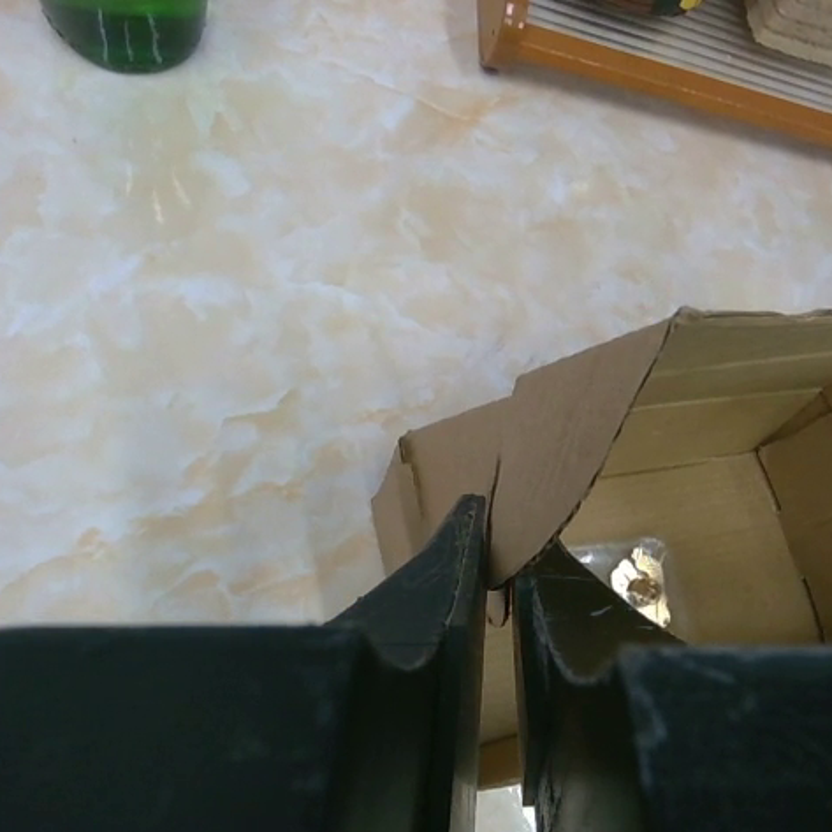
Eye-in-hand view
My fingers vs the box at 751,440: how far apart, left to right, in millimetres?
right by 108 millimetres
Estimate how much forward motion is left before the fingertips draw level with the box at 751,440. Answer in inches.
around 4.0 inches
